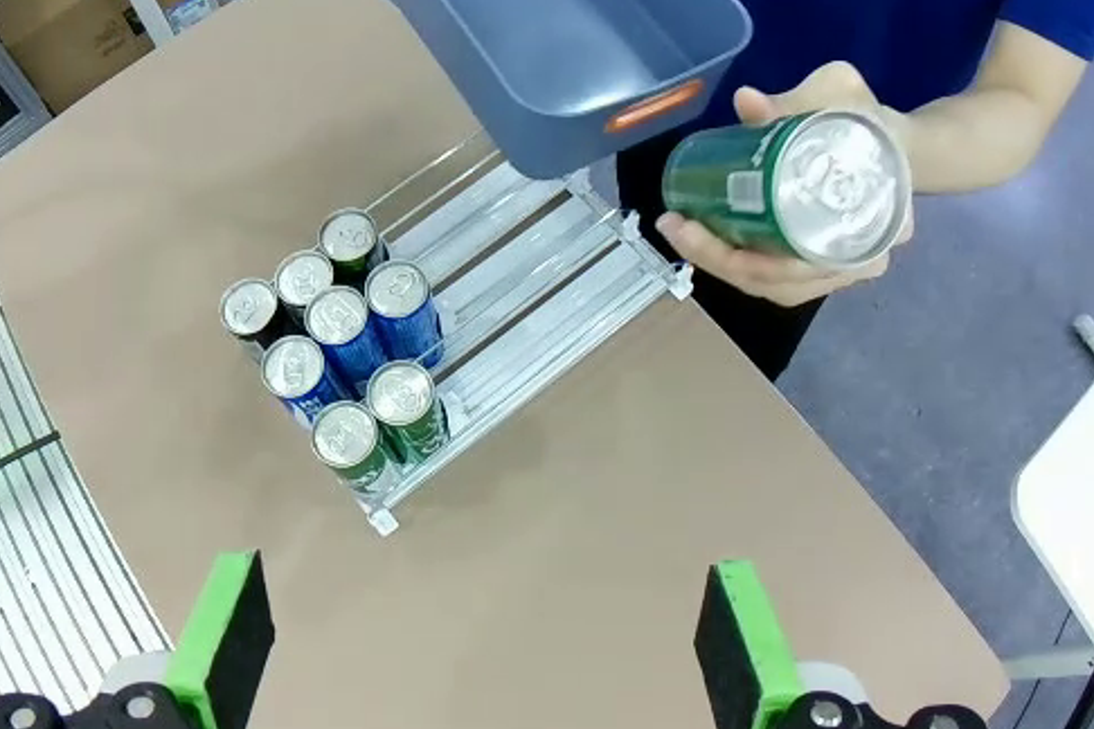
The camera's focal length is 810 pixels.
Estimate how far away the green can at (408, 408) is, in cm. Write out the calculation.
Real size ≈ 4.6 cm
Opposite edges: (385, 424), (436, 390)
Apparent size = √((436 − 385)² + (424 − 390)²) = 61 px
Distance = focal length × real size ÷ apparent size = 810 × 4.6 ÷ 61 = 61.1 cm
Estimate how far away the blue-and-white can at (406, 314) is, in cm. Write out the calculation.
Real size ≈ 5.1 cm
Opposite edges: (373, 325), (434, 306)
Apparent size = √((434 − 373)² + (325 − 306)²) = 64 px
Distance = focal length × real size ÷ apparent size = 810 × 5.1 ÷ 64 = 64.5 cm
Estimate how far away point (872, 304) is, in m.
1.73
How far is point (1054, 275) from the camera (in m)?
1.71
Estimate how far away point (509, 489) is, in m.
0.72
